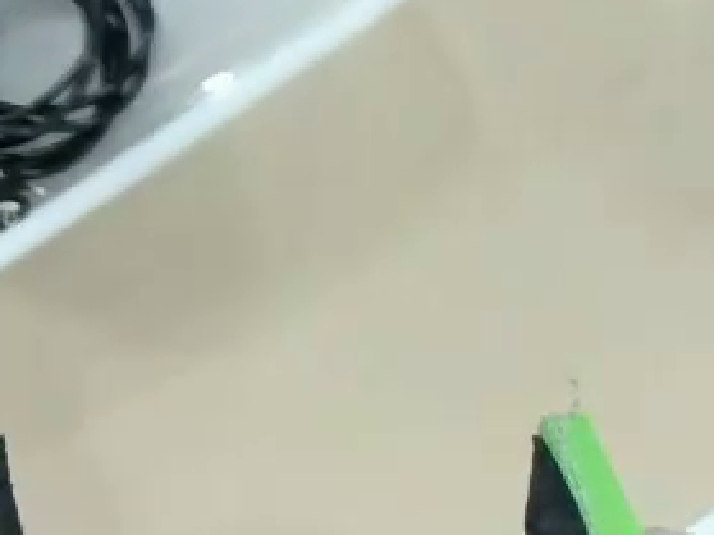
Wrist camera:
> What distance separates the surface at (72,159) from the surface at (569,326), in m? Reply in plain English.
Measured in 3D, the distance from the surface at (72,159) to the surface at (569,326) is 0.286 m.
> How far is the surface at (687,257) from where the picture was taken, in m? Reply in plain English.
The estimated depth of the surface at (687,257) from the camera is 0.523 m.
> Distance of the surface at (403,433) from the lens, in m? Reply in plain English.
The surface at (403,433) sits 0.512 m from the camera.
